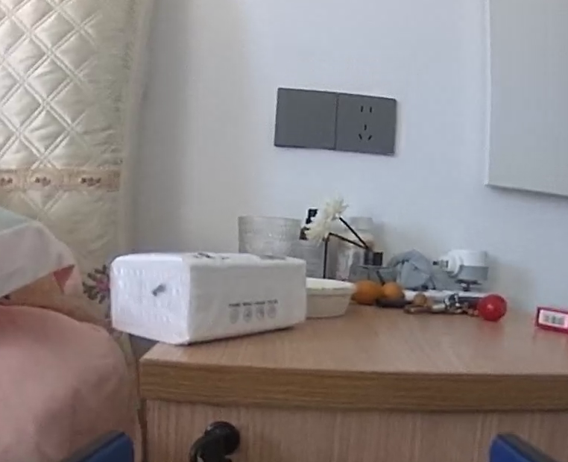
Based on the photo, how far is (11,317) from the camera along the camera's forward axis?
1.492ft

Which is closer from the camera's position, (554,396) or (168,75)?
(554,396)

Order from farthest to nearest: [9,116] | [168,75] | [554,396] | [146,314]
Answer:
[168,75] > [9,116] > [146,314] > [554,396]

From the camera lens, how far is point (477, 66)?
2.574 feet

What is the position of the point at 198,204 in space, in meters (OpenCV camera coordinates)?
(-0.118, -0.038, 0.763)

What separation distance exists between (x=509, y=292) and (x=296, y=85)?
1.444 feet

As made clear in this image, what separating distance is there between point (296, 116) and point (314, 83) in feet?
0.18

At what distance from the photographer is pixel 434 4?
781mm

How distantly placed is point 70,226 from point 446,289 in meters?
0.48

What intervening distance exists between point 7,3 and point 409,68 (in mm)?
572

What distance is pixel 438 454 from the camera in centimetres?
32.2

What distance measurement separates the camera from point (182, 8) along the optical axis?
30.00 inches

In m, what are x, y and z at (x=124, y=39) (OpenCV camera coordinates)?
(-0.203, -0.248, 0.660)

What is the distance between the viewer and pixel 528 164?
76.7cm

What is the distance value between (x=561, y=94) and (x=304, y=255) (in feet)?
1.56

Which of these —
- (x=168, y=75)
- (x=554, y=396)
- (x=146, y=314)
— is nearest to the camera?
(x=554, y=396)

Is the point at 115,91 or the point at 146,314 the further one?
the point at 115,91

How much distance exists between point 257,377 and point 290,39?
23.01 inches

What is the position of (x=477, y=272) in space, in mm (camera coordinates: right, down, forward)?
(263, 53, 719)

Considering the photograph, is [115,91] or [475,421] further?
[115,91]

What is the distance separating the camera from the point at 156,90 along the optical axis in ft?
2.49

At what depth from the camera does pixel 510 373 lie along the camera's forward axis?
31.5 centimetres

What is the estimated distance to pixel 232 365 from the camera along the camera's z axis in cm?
31.4
